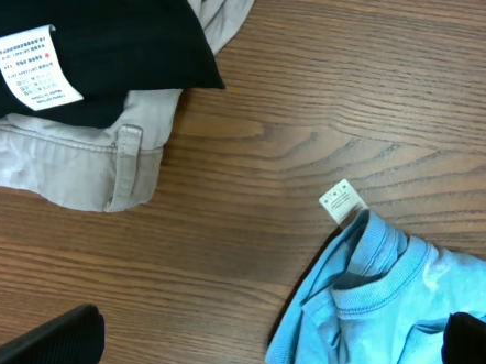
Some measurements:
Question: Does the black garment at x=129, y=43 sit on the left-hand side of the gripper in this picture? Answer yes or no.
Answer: yes

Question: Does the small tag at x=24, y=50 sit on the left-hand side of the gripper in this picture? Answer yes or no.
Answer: yes

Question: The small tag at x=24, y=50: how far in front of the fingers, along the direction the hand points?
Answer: 9.2 cm

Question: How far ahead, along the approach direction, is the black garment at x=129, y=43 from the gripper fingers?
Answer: 9.7 cm

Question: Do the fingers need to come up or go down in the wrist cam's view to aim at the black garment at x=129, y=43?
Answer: up

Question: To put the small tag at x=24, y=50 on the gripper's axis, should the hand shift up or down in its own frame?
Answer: up

